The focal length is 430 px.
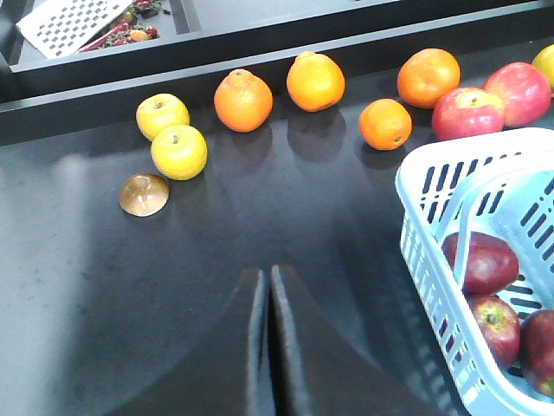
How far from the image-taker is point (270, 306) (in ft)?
0.33

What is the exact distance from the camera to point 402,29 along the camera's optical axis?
2.465ft

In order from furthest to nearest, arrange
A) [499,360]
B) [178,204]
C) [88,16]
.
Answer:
1. [88,16]
2. [178,204]
3. [499,360]

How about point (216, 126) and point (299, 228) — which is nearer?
point (299, 228)

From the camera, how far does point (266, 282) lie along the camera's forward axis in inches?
4.26

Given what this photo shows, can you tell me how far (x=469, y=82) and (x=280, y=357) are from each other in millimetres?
790

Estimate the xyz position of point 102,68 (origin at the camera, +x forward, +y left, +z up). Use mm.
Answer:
(787, 302, 222)

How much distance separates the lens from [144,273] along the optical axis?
563 millimetres

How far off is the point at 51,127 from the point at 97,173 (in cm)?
13.6

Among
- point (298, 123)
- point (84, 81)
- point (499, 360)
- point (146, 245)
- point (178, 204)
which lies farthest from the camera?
point (84, 81)

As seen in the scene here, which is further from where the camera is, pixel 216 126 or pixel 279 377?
pixel 216 126

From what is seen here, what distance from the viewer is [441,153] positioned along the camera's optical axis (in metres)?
0.46

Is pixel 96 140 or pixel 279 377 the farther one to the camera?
pixel 96 140

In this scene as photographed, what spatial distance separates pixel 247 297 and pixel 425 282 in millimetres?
423

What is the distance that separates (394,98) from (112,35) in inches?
22.73

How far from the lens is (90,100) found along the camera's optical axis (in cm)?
71.0

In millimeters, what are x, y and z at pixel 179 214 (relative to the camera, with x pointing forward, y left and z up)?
(620, 128, -35)

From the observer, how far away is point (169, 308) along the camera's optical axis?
0.53m

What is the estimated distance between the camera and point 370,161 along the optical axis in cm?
65.8

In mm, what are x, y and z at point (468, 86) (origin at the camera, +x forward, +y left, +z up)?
(749, -347, 180)

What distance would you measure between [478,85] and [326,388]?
0.80m

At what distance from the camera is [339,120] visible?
28.35 inches

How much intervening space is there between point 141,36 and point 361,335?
0.71 m
